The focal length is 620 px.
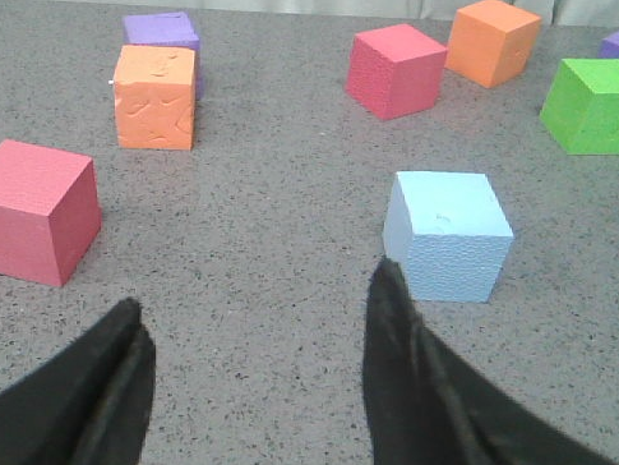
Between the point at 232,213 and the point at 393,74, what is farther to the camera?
the point at 393,74

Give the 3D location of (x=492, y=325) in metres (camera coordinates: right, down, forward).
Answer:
(0.113, 0.057, 0.402)

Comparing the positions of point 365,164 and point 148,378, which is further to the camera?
point 365,164

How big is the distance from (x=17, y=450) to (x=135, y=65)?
0.448 m

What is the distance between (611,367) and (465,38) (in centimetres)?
36.1

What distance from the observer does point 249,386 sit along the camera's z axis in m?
0.349

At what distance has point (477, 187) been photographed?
40.9 centimetres

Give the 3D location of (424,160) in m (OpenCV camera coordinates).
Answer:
(0.096, -0.061, 0.530)

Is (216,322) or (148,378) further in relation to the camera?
(216,322)

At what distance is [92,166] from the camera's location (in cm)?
39.1

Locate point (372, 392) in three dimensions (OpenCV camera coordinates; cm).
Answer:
(1.1, 3.0, 11.9)

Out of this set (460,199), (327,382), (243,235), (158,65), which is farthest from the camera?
(158,65)

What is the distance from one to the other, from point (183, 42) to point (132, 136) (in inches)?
3.71

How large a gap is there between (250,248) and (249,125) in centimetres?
15.5

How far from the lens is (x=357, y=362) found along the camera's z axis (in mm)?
370

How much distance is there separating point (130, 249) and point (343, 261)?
0.145 metres

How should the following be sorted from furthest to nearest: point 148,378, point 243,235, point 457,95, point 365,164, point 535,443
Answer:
1. point 457,95
2. point 365,164
3. point 243,235
4. point 148,378
5. point 535,443

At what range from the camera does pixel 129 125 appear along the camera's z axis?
0.485 m

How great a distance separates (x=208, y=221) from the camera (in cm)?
44.5

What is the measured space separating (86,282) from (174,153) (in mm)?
149

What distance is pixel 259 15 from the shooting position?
71.5 centimetres

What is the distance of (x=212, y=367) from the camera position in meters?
0.356

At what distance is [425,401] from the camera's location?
0.093 m
